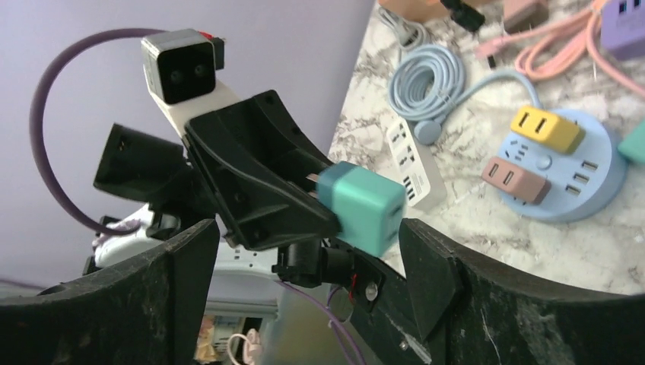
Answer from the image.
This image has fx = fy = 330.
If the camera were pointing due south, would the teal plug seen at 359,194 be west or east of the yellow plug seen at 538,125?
East.
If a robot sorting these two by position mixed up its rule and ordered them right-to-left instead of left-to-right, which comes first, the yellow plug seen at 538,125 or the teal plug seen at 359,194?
The yellow plug.
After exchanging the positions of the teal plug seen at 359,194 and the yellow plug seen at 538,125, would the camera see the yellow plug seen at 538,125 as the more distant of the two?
No.
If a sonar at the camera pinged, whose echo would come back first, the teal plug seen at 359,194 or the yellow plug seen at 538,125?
The teal plug.
